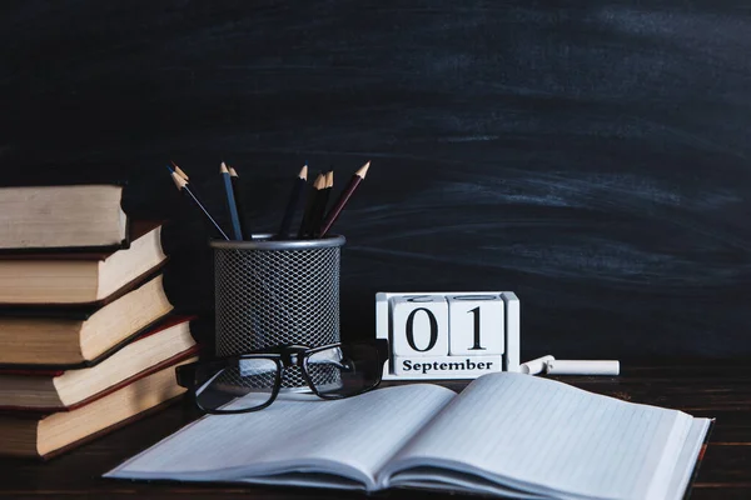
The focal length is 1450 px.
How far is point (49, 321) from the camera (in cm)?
88.5
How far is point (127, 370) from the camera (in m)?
0.947
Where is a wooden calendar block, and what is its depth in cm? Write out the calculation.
Position in the image: (448, 334)
Opposite edges: (376, 334), (518, 333)
Apparent size = sqrt((518 - 376)^2 + (334 - 333)^2) = 142 px
Physical size: about 10.4 cm
Depth = focal length * physical size / apparent size = 1450 * 10.4 / 142 = 106.2 cm
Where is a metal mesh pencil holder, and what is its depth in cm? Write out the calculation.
Position in the image: (277, 295)
Opposite edges: (217, 309), (338, 283)
Apparent size = sqrt((338 - 217)^2 + (309 - 283)^2) = 124 px
Physical size: about 8.6 cm
Depth = focal length * physical size / apparent size = 1450 * 8.6 / 124 = 100.6 cm
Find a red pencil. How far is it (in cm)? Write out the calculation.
Position in the image: (343, 199)
Opposite edges: (321, 236), (368, 161)
Apparent size = sqrt((368 - 321)^2 + (236 - 161)^2) = 89 px
Physical size: about 6.4 cm
Depth = focal length * physical size / apparent size = 1450 * 6.4 / 89 = 104.3 cm
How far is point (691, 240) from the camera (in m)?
1.134
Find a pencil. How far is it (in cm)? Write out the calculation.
Position in the image: (230, 204)
Opposite edges: (222, 161), (239, 240)
Apparent size = sqrt((239 - 222)^2 + (240 - 161)^2) = 81 px
Physical size: about 5.8 cm
Depth = focal length * physical size / apparent size = 1450 * 5.8 / 81 = 103.8 cm
